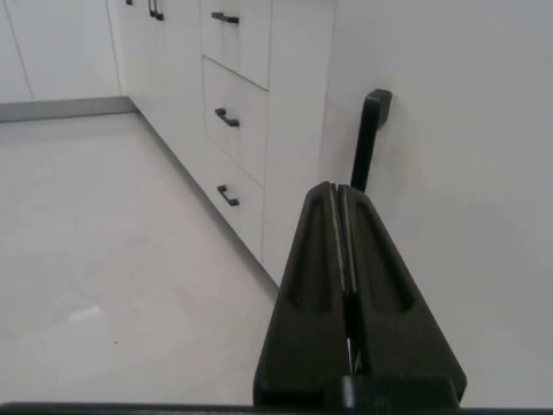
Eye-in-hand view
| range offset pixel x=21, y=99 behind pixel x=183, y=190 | 386 mm. |
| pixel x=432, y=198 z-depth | 450 mm. |
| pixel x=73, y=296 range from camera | 1013 mm. |
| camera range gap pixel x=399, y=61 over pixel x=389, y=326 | 376 mm. |
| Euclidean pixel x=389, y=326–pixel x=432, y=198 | 408 mm. |
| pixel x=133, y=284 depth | 1060 mm. |
